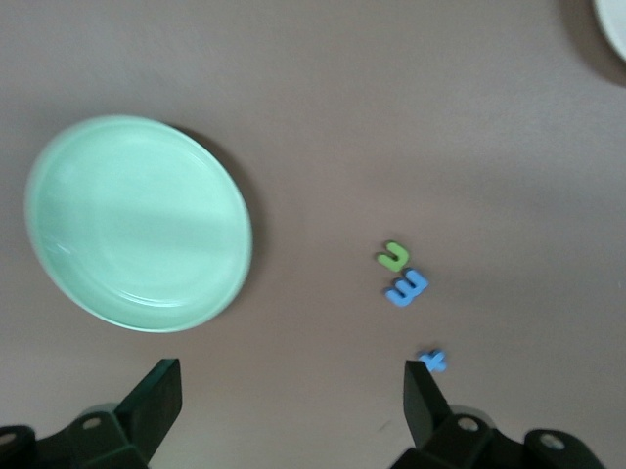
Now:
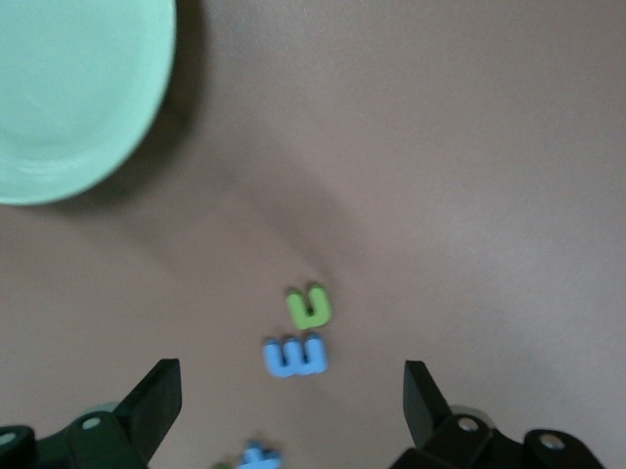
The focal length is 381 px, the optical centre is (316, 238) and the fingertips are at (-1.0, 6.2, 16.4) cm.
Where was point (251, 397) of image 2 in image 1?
[400, 327]
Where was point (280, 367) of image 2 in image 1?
[402, 299]
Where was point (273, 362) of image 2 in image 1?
[396, 299]
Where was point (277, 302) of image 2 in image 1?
[374, 266]
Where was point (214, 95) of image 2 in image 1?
[265, 194]
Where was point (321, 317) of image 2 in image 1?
[404, 257]
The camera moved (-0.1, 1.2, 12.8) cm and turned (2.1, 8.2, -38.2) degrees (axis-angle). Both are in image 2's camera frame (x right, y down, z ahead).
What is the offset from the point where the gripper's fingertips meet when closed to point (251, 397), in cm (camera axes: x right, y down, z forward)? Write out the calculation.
In image 1: (400, 327)
Lens distortion: small
Without the rotation = (400, 327) rotated by (-2.1, -8.2, 38.2) degrees = (272, 356)
Shift in y = 356 - 397 = -41 px
Pixels from centre = 356 - 238 = 118 px
Depth = (focal length · move down - pixels from centre · move ahead) / shift = (381 · 1.2 - 118 · 12.8) / (-41) = (457.2 - 1510.4) / (-41) = -1053.2 / (-41) = 25.7 cm
Right of the camera = (x - centre x) · depth / focal length = (251 - 316) · 25.7 / 381 = -4.4 cm
Down from the camera = (y - centre y) · depth / focal length = (397 - 238) · 25.7 / 381 = 10.7 cm
From the fingertips = (right, down, depth) - fingertips = (-4.4, 10.7, 25.7) - (-1.0, 6.2, 16.4) = (-3.4, 4.5, 9.3) cm
Between the fingers? no
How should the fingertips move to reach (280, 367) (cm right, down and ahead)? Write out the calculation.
In image 1: (402, 299)
Lens distortion: small
Without the rotation = (402, 299) rotated by (-2.1, -8.2, 38.2) degrees = (291, 334)
Shift in y = 334 - 367 = -33 px
Pixels from centre = 334 - 238 = 96 px
Depth = (focal length · move down - pixels from centre · move ahead) / shift = (381 · 1.2 - 96 · 12.8) / (-33) = (457.2 - 1228.8) / (-33) = -771.6 / (-33) = 23.4 cm
Right of the camera = (x - centre x) · depth / focal length = (280 - 316) · 23.4 / 381 = -2.2 cm
Down from the camera = (y - centre y) · depth / focal length = (367 - 238) · 23.4 / 381 = 7.9 cm
From the fingertips = (right, down, depth) - fingertips = (-2.2, 7.9, 23.4) - (-1.0, 6.2, 16.4) = (-1.2, 1.7, 7.0) cm
Between the fingers? no
